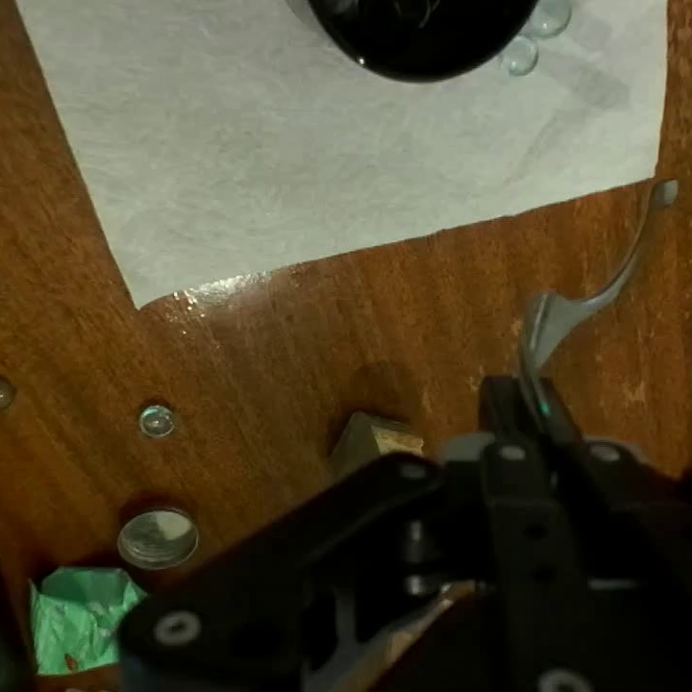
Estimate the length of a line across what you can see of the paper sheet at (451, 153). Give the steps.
Physical size ≈ 28.6 cm
Edges: (74, 153), (656, 153)
Size in the image = 656 - 74 = 582 px
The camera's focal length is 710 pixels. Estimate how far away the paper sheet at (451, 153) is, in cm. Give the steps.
Distance = focal length · physical size / size in the image = 710 · 28.6 / 582 = 34.9 cm
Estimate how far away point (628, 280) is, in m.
0.41
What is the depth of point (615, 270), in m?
0.40
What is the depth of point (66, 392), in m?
0.35
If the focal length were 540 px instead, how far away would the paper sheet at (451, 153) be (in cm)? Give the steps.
Distance = focal length · physical size / size in the image = 540 · 28.6 / 582 = 26.5 cm
